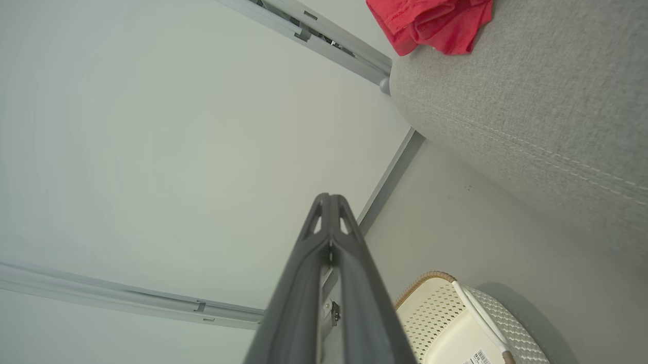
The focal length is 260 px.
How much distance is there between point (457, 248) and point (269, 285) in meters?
0.68

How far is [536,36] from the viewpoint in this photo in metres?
0.18

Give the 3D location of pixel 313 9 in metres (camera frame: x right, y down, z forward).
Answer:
(-0.024, -0.422, 0.606)

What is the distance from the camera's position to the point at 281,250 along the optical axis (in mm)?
905

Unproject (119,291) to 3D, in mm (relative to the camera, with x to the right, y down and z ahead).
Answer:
(-707, 381, 844)

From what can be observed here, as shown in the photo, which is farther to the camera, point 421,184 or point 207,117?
point 421,184

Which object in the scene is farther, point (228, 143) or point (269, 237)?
point (269, 237)

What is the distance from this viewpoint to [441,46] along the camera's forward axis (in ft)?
0.87

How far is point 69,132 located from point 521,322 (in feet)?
3.58

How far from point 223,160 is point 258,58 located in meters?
0.30

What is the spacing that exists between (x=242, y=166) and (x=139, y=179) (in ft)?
0.98

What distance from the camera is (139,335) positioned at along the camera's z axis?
718 millimetres

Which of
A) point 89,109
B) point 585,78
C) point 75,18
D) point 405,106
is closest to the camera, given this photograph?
point 585,78

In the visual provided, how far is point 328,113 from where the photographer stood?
2.370 feet

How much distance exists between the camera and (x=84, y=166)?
67.1 centimetres

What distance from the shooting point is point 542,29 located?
178mm

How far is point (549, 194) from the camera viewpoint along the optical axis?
0.19m

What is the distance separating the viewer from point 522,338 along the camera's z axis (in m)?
0.35

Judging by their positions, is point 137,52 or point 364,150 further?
point 364,150

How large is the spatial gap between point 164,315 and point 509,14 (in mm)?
1058

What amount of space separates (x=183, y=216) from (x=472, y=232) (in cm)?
80.7

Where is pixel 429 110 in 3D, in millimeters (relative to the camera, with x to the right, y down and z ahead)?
(136, -93, 325)

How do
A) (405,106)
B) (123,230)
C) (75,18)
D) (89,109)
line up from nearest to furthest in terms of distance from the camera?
(405,106)
(75,18)
(89,109)
(123,230)
